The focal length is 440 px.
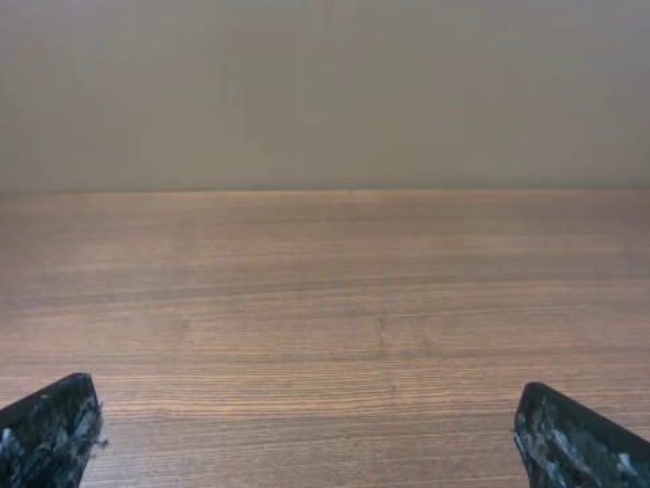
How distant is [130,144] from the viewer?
0.59 m

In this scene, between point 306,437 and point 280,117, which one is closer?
point 306,437

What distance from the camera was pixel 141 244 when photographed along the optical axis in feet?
1.60

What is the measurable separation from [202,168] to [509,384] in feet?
1.55

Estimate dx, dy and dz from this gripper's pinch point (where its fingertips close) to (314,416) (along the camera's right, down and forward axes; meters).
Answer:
(-0.003, 0.082, 0.199)

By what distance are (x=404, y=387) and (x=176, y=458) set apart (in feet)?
0.53

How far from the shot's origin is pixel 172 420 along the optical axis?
28.8 cm

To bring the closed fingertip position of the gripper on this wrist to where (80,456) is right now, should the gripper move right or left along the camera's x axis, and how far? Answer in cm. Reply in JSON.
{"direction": "left", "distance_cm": 4.6}

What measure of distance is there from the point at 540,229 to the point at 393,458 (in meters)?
0.38

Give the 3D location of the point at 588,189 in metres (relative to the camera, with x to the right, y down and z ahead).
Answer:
(0.385, -0.080, 0.648)

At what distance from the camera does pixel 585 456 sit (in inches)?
2.90

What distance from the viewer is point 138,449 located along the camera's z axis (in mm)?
269

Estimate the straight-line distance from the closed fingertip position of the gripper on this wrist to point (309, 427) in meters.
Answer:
0.21

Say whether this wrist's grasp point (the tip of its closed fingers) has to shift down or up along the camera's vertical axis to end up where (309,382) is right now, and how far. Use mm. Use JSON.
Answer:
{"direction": "down", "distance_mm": 67}

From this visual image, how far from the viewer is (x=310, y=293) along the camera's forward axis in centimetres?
41.5

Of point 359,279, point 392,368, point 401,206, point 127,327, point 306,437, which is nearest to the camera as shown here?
point 306,437

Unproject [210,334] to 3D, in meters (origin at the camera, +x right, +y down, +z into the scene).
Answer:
(-0.095, 0.075, 0.363)

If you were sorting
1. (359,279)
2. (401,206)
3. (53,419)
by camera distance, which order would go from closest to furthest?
(53,419), (359,279), (401,206)

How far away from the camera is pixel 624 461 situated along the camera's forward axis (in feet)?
0.21

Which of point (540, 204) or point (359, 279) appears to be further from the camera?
point (540, 204)

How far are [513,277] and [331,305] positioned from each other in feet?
0.63

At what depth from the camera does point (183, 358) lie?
0.34m

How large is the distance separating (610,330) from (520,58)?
1.197 ft

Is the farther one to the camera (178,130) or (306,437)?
(178,130)

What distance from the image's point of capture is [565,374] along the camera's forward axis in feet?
1.09

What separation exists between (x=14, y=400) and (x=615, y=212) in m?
0.68

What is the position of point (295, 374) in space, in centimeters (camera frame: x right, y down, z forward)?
(-2.2, 9.7, 32.6)
